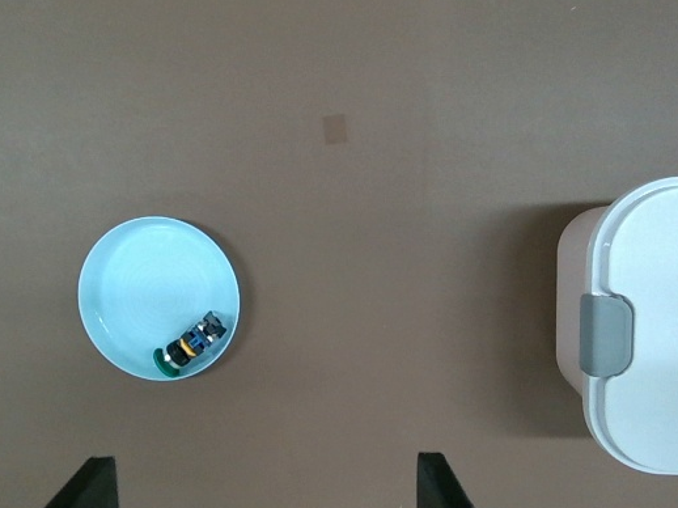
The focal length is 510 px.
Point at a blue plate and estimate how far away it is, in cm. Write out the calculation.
Location: (142, 280)
Endpoints: (159, 216), (159, 380)
Apparent size = 380 − 216 = 164 px
Physical size ≈ 18.3 cm
Distance from the camera = focal length × physical size / apparent size = 510 × 18.3 / 164 = 56.9 cm
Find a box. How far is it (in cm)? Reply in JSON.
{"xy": [659, 325], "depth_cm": 38.0}
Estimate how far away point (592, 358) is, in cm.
38.9
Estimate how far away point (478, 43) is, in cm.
51.1
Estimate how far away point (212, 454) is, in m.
0.596
